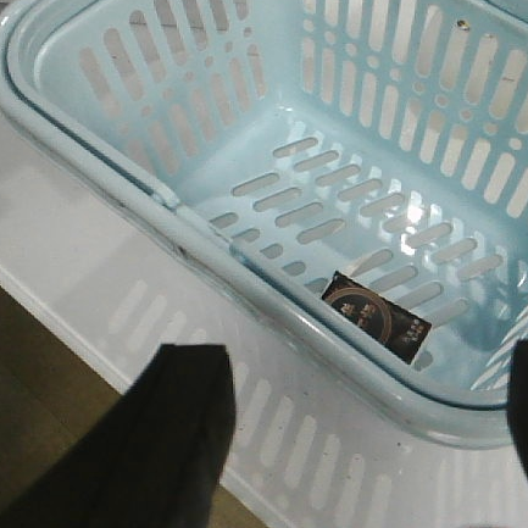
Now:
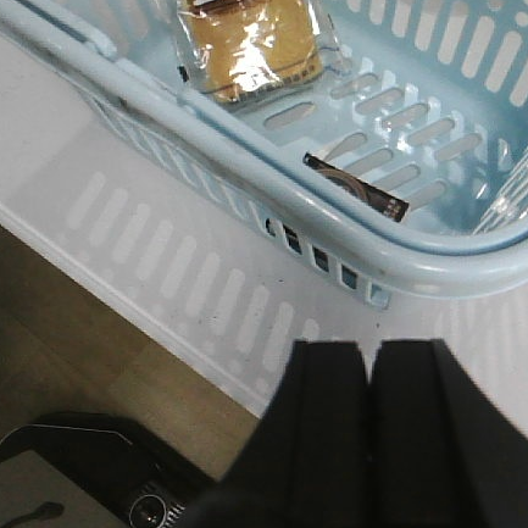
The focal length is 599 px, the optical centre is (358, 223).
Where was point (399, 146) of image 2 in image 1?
[423, 264]
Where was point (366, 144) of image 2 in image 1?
[392, 261]
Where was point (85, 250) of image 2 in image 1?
[123, 355]
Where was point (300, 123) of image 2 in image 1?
[331, 239]
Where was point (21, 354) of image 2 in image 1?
[38, 433]
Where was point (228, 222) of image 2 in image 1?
[258, 332]
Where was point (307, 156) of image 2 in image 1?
[337, 274]
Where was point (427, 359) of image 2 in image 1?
on the gripper
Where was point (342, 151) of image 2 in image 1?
[368, 267]
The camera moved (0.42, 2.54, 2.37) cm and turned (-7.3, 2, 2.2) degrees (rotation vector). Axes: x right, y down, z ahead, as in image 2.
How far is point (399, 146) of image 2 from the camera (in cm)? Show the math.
In image 1: (423, 264)
Lens distortion: small
Without the rotation = (423, 264) rotated by (7.3, -2, -2.2) degrees = (402, 185)
Parallax in y = 185 - 146 = 39 px
Pixels from centre = 185 - 223 = -38 px
Depth = (focal length * move down - pixels from centre * move ahead) / parallax = (599 * 2.54 - (-38) * 2.37) / 39 = (1521.46 - (-90.06)) / 39 = 1611.52 / 39 = 41.3 cm
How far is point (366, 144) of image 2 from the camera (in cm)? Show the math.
In image 1: (392, 261)
Lens distortion: small
Without the rotation = (392, 261) rotated by (7.3, -2, -2.2) degrees = (371, 184)
Parallax in y = 184 - 144 = 40 px
Pixels from centre = 184 - 223 = -39 px
Depth = (focal length * move down - pixels from centre * move ahead) / parallax = (599 * 2.54 - (-39) * 2.37) / 40 = (1521.46 - (-92.43)) / 40 = 1613.89 / 40 = 40.3 cm
